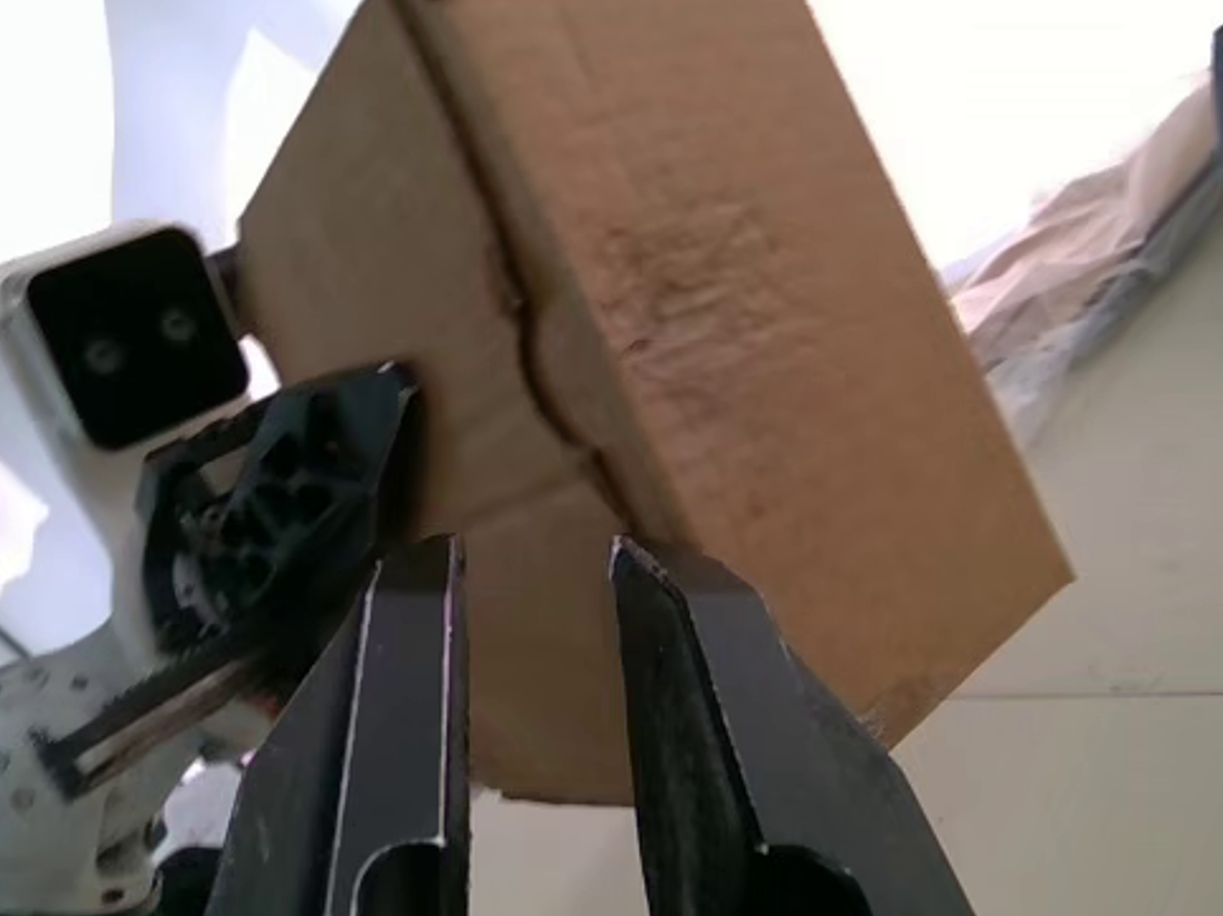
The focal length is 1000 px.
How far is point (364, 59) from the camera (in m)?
0.12
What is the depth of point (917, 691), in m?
0.12
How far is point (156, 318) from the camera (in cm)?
21.0
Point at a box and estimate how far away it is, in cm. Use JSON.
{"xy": [577, 183], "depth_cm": 11.3}
